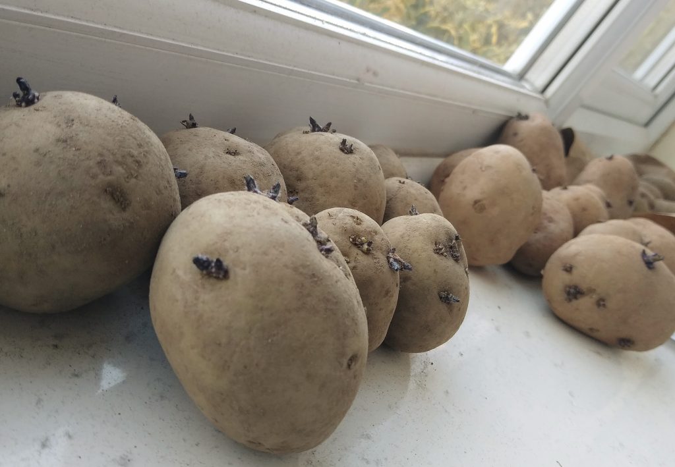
What's the length of the vector from the potato at (259, 321) to the spot at pixel (60, 386)? -> 2.6 inches
Taking depth into account, what's the distance between the spot at pixel (229, 319) and the spot at pixel (282, 334)? -> 0.5 inches
What's the depth of the potato at (259, 321) in this frame? -> 5.7 inches
Need depth of the spot at pixel (282, 334) from the camera. -> 5.8 inches
Checking: how far is the spot at pixel (229, 319) from my camera right now? -> 5.7 inches
Tell me the distance between the camera and the spot at pixel (60, 386). -> 6.5 inches
